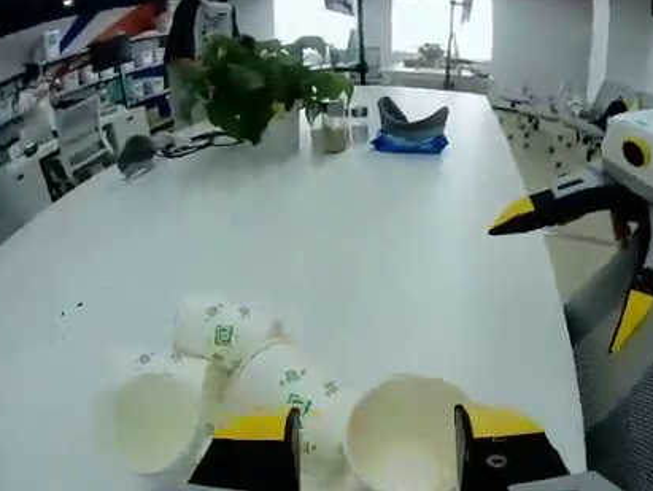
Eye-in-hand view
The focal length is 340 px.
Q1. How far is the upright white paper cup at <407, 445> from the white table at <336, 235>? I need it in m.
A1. About 0.345 m

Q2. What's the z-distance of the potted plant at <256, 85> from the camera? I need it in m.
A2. About 0.619 m

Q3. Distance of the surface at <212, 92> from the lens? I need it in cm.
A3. About 66.9 cm

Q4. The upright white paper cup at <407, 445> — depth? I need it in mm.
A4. About 153 mm

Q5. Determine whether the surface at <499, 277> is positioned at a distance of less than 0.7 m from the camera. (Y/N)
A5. Y

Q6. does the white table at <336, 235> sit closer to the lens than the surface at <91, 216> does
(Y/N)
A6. Y

